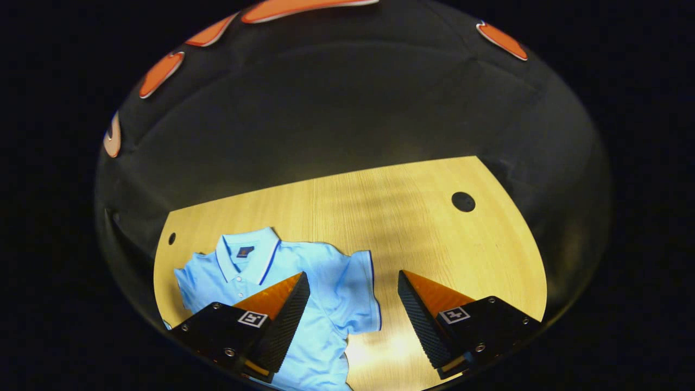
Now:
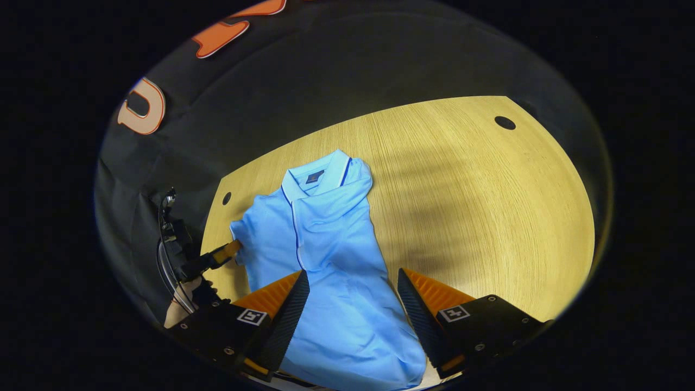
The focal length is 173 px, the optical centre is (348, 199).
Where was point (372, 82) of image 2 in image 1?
[317, 146]
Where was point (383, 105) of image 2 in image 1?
[328, 171]
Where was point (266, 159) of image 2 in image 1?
[209, 208]
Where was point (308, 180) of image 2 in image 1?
[239, 253]
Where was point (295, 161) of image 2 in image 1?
[232, 221]
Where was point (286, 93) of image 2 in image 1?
[225, 149]
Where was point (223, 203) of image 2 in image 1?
[169, 242]
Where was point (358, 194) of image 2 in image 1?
hidden
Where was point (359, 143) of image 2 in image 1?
[291, 218]
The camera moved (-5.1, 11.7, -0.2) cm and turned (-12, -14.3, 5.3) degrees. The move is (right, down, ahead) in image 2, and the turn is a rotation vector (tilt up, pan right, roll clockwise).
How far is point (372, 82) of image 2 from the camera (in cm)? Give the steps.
In image 1: (317, 146)
Lens distortion: too large to triangulate
Depth by eye ≈ 31.0 cm
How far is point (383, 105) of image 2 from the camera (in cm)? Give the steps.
In image 1: (328, 171)
Lens distortion: too large to triangulate
Depth by eye ≈ 38.4 cm
